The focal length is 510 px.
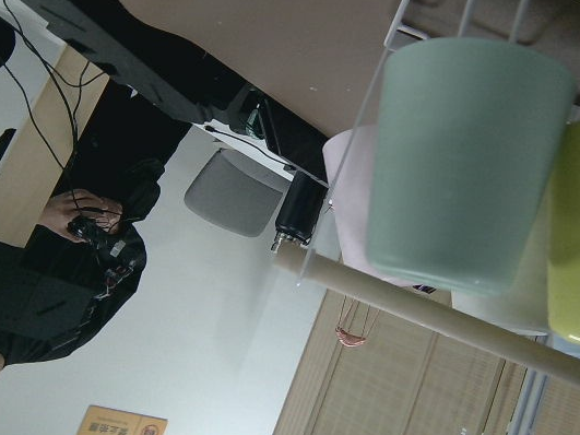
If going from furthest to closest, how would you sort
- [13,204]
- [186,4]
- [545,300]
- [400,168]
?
[13,204], [186,4], [545,300], [400,168]

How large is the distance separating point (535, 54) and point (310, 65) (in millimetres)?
279

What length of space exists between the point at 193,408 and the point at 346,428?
1002 mm

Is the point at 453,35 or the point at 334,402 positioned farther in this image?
the point at 334,402

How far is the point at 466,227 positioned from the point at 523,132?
0.04m

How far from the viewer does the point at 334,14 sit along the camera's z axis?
34.4 centimetres

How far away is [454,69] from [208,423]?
2.72 metres

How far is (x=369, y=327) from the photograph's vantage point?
200.2 centimetres

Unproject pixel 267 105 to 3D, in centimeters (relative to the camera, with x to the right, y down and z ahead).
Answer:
(-2.5, -12.2, 55.1)

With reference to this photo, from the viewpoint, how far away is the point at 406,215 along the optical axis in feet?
0.59

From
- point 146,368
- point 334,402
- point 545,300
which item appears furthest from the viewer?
point 146,368

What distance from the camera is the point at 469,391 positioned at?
147.7 centimetres

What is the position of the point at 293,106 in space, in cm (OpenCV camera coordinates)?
(0.4, -11.9, 54.1)

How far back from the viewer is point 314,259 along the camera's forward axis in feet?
0.78

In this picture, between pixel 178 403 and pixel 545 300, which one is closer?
pixel 545 300

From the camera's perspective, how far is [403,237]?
0.18m

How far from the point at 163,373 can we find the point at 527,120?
2.52m

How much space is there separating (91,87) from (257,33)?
2.235 feet

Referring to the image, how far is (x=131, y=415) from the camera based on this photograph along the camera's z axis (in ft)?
7.88

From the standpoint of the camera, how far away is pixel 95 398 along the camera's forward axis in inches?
90.87

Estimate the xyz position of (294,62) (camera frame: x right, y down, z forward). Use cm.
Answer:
(0.4, -13.4, 44.0)

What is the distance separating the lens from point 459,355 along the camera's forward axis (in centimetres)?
157.9

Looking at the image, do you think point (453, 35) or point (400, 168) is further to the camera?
point (453, 35)
